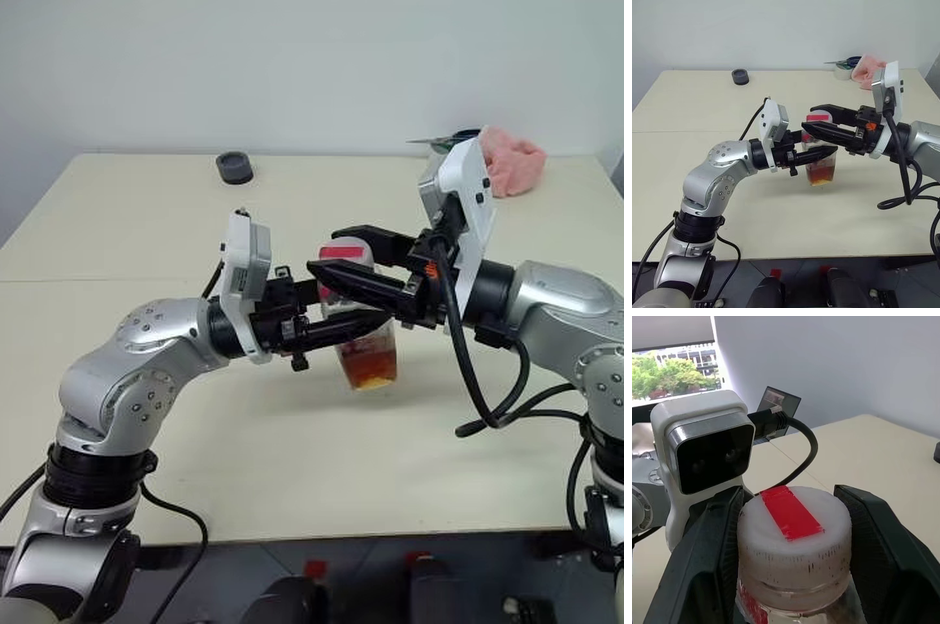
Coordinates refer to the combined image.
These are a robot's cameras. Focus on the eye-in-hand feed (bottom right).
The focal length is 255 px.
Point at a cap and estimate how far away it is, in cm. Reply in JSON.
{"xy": [790, 540], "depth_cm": 7.2}
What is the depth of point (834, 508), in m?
0.082
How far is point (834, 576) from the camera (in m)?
0.076
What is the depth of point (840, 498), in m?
0.094
